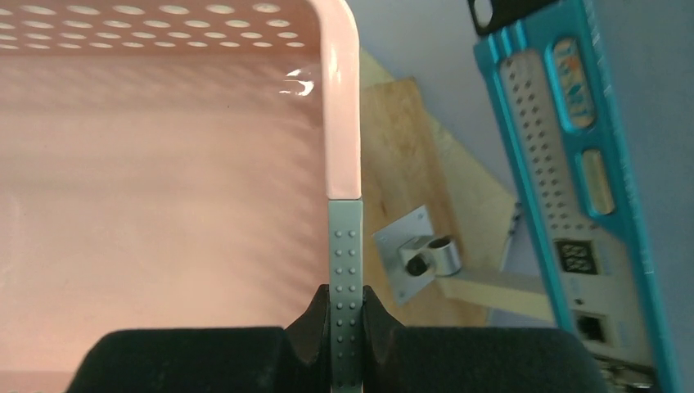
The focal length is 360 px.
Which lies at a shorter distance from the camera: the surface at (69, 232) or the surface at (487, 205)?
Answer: surface at (69, 232)
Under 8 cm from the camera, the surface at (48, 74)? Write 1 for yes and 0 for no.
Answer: 0
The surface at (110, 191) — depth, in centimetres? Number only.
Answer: 19.7
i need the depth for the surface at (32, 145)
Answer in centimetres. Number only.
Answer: 18.9
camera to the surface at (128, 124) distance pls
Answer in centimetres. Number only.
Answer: 18.9
